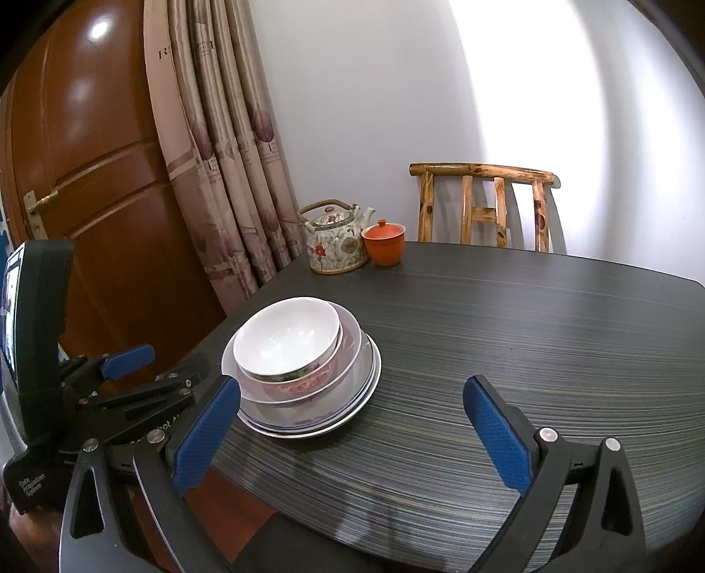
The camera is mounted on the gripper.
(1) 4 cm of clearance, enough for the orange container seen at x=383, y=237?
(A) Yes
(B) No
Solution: (B) No
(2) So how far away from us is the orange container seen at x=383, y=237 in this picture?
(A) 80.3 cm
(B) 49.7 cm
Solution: (B) 49.7 cm
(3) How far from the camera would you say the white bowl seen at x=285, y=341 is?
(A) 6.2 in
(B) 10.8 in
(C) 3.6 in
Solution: (B) 10.8 in
